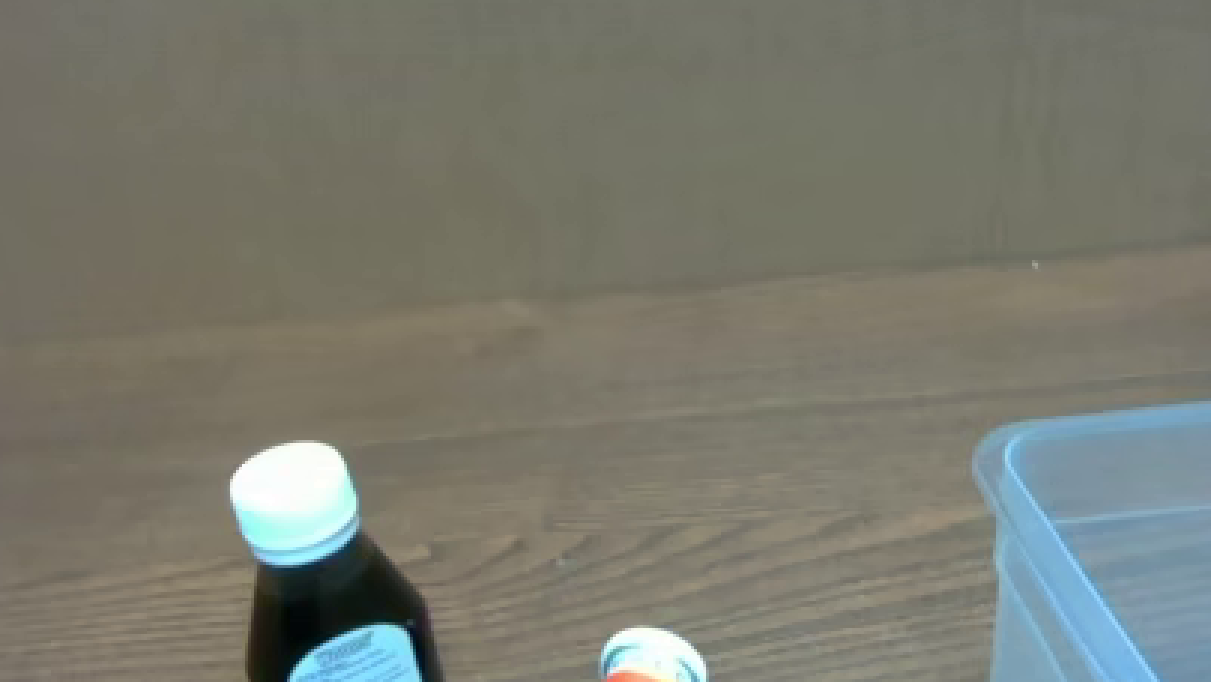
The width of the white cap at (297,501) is 29 mm.
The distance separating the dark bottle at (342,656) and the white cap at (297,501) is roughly 47 mm.
